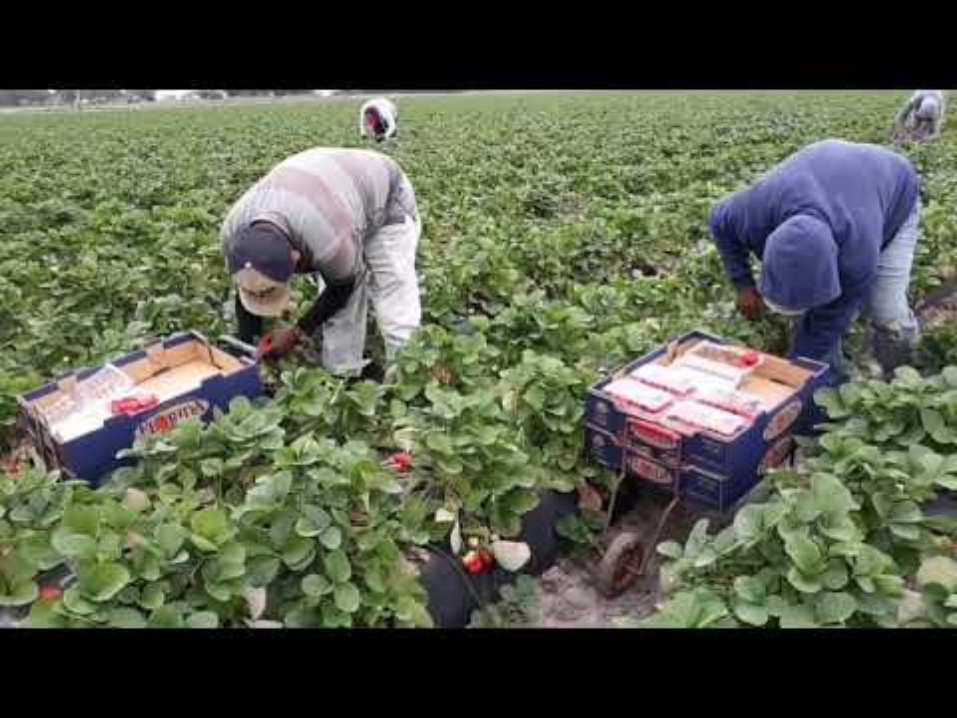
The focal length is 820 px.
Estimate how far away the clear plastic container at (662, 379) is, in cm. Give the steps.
Opposite edges: (636, 368), (695, 390)
Physical span ≈ 23.7 cm
Span in pixels = √((695 - 636)² + (390 - 368)²) = 63 px
Distance from the camera = focal length × physical span / span in pixels = 820 × 23.7 / 63 = 308.5 cm
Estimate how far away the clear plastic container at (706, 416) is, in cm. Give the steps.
Opposite edges: (670, 407), (742, 430)
Physical span ≈ 25.7 cm
Span in pixels = √((742 - 670)² + (430 - 407)²) = 76 px
Distance from the camera = focal length × physical span / span in pixels = 820 × 25.7 / 76 = 277.3 cm
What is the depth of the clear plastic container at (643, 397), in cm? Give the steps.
Opposite edges: (606, 385), (669, 405)
Physical span ≈ 23.8 cm
Span in pixels = √((669 - 606)² + (405 - 385)²) = 66 px
Distance from the camera = focal length × physical span / span in pixels = 820 × 23.8 / 66 = 295.7 cm
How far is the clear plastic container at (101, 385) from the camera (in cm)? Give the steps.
Opposite edges: (85, 400), (125, 372)
Physical span ≈ 18.9 cm
Span in pixels = √((125 - 85)² + (400 - 372)²) = 49 px
Distance from the camera = focal length × physical span / span in pixels = 820 × 18.9 / 49 = 316.3 cm
